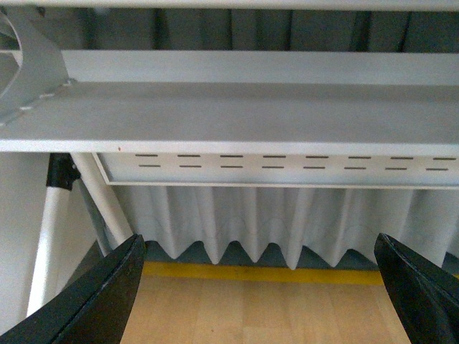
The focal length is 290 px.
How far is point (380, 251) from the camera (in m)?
0.095
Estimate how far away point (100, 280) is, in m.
0.074
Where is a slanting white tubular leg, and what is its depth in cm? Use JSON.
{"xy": [104, 197], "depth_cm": 60.8}
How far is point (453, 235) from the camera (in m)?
0.679
